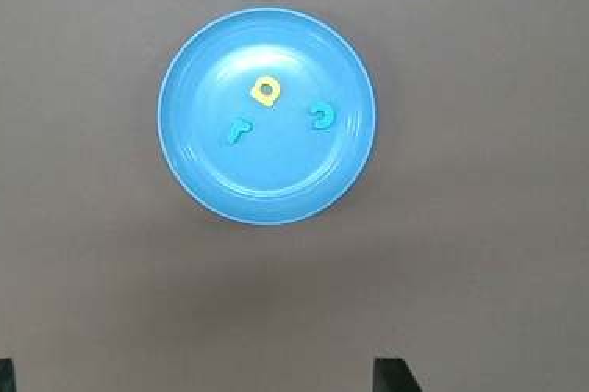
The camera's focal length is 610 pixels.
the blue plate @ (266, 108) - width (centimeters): 19.6
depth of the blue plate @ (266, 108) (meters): 0.566
